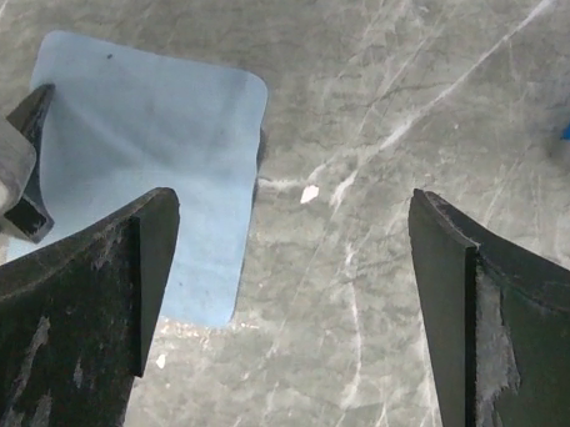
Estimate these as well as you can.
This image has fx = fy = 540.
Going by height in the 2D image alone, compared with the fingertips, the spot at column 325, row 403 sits lower.
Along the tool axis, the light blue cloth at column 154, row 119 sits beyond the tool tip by 11.2cm.
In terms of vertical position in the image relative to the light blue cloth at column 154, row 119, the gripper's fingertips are further down.
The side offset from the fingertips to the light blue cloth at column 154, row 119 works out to 8.0cm left.
